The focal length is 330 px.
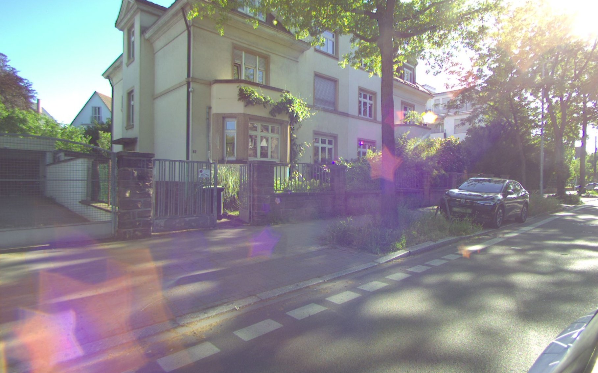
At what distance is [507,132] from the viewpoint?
27.1 metres

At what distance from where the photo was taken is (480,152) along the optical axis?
26.4 m

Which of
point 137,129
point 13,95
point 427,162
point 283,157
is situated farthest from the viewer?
point 13,95

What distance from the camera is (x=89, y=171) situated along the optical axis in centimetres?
1063

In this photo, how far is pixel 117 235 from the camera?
7034 millimetres

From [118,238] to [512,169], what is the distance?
2870cm

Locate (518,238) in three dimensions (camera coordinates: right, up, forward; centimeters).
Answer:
(580, -130, 860)

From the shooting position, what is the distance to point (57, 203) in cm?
1366

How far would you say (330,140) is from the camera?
1965 cm

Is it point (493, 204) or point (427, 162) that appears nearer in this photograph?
point (493, 204)

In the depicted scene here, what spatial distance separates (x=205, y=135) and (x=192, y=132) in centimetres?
55

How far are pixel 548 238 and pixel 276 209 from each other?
7.29 metres

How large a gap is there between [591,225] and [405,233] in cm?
819

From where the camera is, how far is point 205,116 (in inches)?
529

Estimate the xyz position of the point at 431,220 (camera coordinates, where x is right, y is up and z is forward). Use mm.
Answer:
(3656, -892, 8979)

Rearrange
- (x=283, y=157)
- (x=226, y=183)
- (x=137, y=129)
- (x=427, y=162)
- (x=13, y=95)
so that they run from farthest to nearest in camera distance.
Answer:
(x=13, y=95) → (x=427, y=162) → (x=137, y=129) → (x=283, y=157) → (x=226, y=183)

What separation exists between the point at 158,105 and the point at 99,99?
152 ft

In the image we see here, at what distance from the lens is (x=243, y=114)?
43.5ft

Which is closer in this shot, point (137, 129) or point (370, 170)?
point (370, 170)

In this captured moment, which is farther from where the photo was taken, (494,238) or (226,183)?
(226,183)

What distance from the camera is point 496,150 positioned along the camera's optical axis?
25.8 meters

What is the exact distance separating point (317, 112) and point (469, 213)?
10734mm

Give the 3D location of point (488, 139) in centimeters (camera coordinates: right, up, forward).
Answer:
(1513, 360, 2595)
